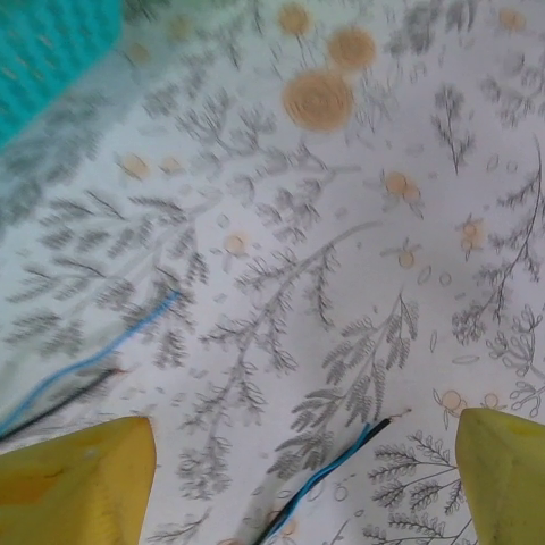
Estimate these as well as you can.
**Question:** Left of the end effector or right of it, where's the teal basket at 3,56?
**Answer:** left

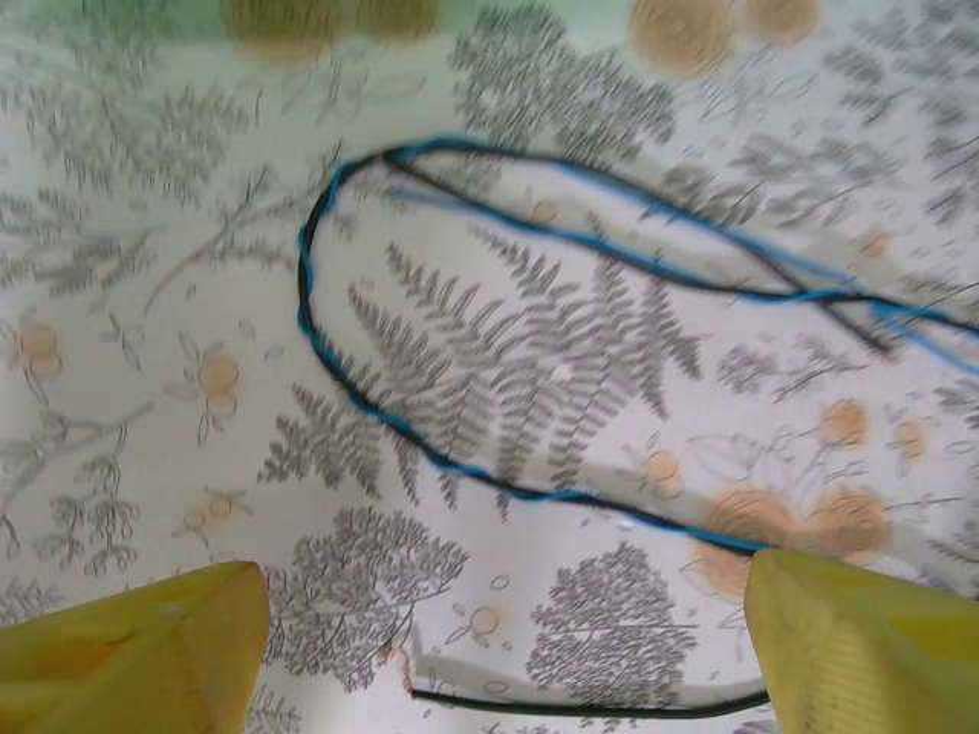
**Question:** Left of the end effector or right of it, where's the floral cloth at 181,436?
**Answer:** left

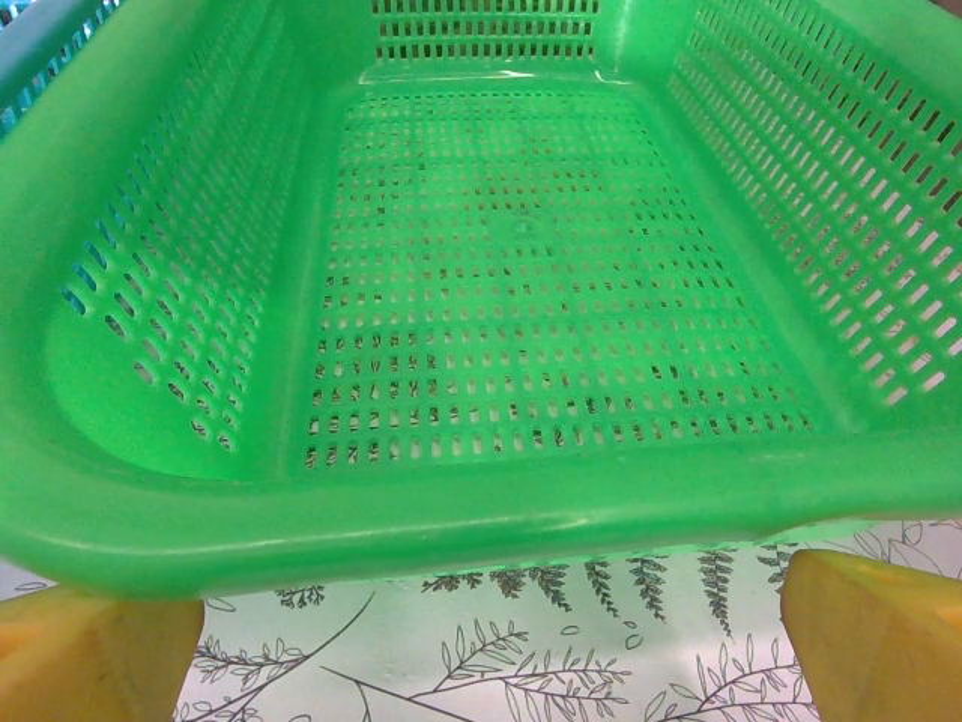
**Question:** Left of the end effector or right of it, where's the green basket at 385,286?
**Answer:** left

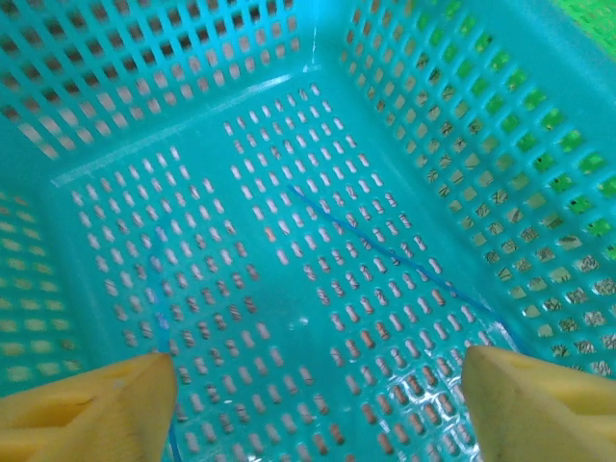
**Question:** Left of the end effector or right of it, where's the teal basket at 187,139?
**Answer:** left

